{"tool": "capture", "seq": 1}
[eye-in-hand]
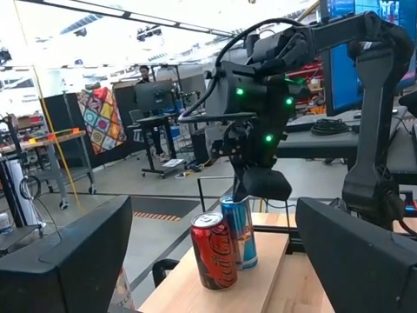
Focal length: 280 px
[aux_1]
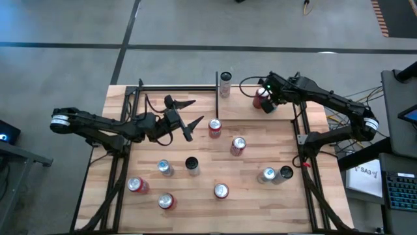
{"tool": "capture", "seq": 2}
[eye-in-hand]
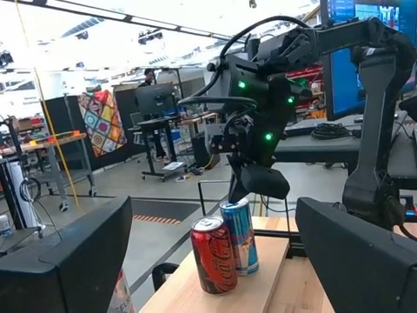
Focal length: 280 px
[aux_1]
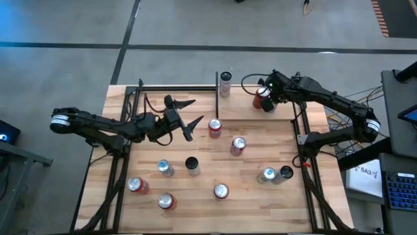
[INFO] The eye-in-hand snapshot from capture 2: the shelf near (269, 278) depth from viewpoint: 0.50 m
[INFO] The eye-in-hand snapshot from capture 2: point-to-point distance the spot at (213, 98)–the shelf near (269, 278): 0.33 m
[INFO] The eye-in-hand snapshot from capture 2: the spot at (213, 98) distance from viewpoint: 0.37 m
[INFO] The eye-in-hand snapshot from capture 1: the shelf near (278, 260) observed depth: 0.54 m
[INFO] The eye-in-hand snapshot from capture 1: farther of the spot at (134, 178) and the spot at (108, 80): the spot at (108, 80)
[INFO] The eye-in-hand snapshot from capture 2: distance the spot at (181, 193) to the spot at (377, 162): 3.36 m
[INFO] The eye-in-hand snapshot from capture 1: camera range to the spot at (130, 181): 4.64 m
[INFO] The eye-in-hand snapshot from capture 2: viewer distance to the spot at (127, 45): 5.74 m
